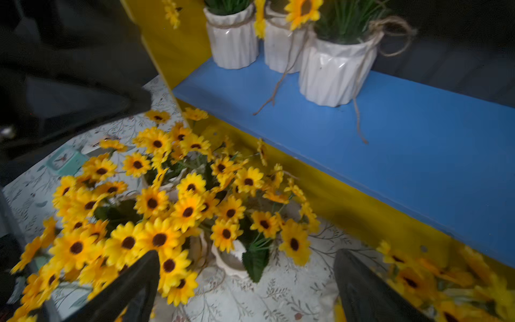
quick one: does the blue board at (435, 164) move right or left to get to the white pot at (235, 51)?

left

Toward the white pot at (235, 51): does the blue board at (435, 164) go closer to the camera or farther from the camera?

farther

To head to the blue board at (435, 164), should the white pot at (235, 51) move down or up in the image?

down

